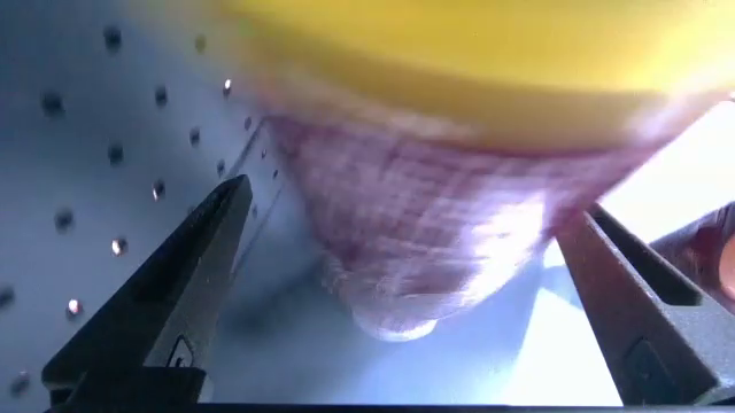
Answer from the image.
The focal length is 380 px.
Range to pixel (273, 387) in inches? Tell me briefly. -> 7.5 in or so.
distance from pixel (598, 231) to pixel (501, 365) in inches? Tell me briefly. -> About 4.7 in, straight-line.
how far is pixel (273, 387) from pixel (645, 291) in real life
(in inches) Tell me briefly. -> Roughly 6.8 in in a straight line.
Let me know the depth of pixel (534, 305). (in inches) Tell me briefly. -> Looks like 8.0 in.
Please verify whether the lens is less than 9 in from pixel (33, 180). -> Yes
